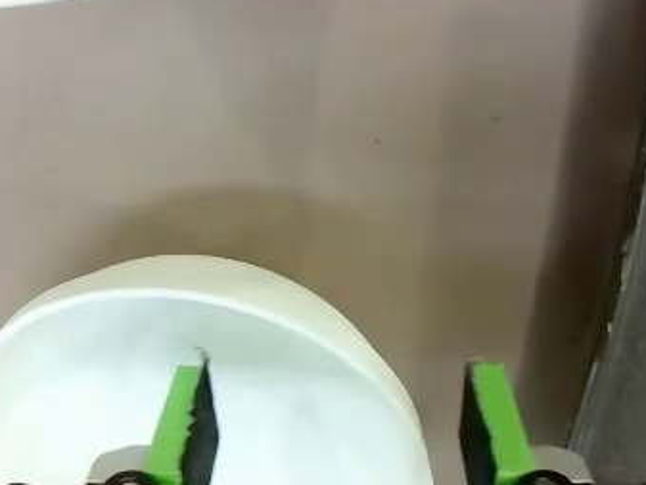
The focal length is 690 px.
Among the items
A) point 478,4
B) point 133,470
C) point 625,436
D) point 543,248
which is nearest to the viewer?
point 133,470

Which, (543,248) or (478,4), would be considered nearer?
(478,4)

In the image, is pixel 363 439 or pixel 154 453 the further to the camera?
pixel 363 439

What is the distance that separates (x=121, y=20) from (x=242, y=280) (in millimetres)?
67

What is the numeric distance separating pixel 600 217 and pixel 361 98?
2.73 inches

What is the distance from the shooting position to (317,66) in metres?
0.155

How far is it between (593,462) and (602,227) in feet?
0.271

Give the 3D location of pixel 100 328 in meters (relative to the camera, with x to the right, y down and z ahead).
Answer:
(-0.054, 0.021, 0.164)

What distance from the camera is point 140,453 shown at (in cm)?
12.5

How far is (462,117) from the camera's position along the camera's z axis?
160 millimetres

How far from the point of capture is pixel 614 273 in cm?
17.2

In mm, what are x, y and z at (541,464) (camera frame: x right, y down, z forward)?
(41, 42, 121)

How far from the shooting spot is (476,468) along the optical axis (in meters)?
0.131

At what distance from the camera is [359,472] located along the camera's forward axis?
0.166 meters

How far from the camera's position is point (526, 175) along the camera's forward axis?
165mm

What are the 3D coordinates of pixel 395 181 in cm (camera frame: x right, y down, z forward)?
(1.8, -1.5, 16.7)

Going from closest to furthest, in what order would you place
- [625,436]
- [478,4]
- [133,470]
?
[133,470], [478,4], [625,436]

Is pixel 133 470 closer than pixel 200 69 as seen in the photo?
Yes

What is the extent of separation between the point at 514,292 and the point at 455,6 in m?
0.076

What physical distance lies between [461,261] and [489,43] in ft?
0.184

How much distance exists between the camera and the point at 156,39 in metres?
0.153

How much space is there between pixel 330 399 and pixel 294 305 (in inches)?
1.36

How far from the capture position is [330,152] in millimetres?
164
